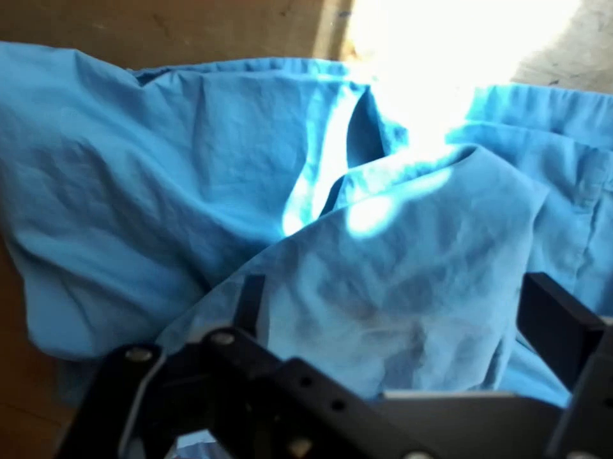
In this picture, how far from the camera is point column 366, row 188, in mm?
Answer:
230 millimeters
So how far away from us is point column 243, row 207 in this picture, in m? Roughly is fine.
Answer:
0.26 meters
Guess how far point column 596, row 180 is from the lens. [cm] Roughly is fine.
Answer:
22 centimeters
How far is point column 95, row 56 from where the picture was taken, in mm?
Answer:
262 millimeters
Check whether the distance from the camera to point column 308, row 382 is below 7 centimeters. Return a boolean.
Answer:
false
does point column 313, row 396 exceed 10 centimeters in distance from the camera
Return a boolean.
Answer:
false
